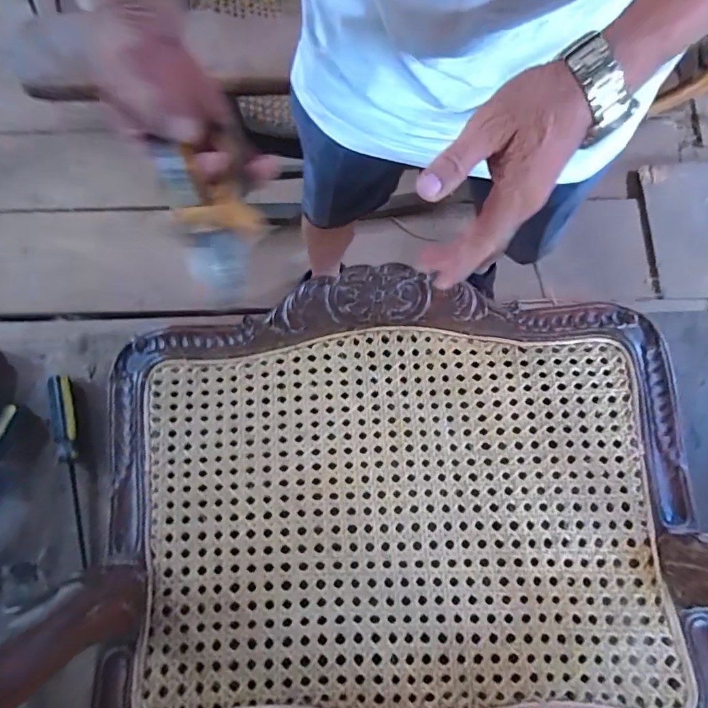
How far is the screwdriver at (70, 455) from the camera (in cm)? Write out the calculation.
Opposite edges: (66, 376), (83, 570)
Physical size parallel to the image plane: about 19.3 cm
Size in the image = sqrt((83 - 66)^2 + (570 - 376)^2) = 195 px
Focal length: about 460 px
Distance from the camera = focal length * physical size / size in the image = 460 * 19.3 / 195 = 45.5 cm
